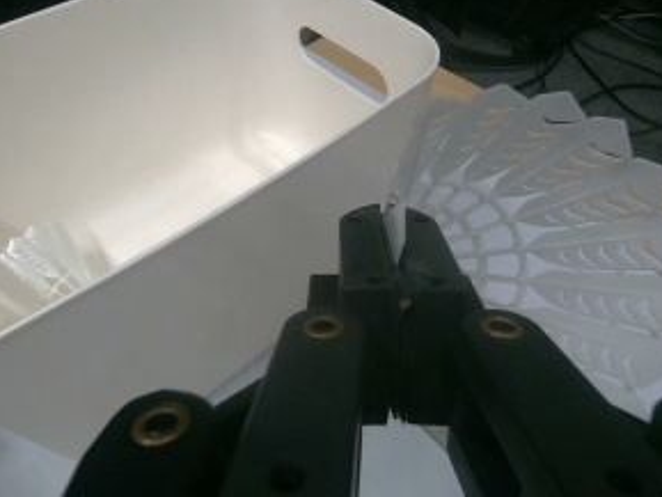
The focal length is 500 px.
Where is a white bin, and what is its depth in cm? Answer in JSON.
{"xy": [136, 117], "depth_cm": 34.1}
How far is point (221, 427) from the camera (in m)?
0.06
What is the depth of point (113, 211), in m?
0.36
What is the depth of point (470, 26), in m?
1.59
